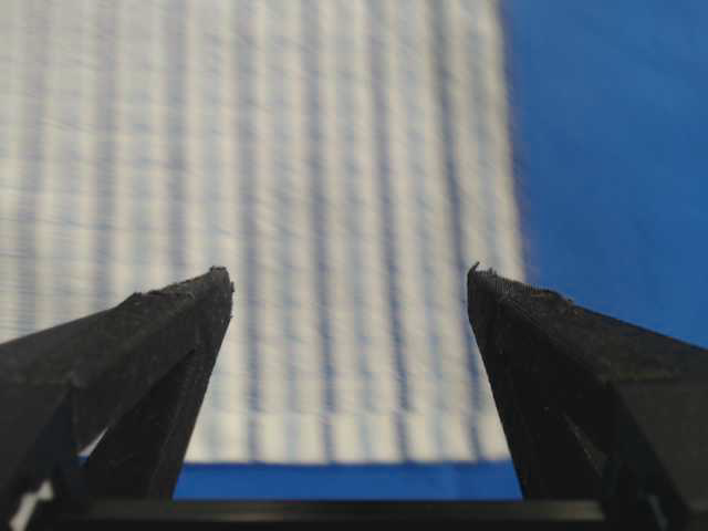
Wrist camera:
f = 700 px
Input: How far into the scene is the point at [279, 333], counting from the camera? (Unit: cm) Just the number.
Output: 25.2
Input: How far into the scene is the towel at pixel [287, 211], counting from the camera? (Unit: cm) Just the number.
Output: 26.1
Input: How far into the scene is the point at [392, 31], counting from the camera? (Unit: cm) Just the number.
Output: 28.2
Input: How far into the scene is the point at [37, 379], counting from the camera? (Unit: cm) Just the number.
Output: 9.5
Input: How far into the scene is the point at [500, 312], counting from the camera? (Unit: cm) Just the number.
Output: 13.8
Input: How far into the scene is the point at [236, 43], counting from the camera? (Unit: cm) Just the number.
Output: 27.4
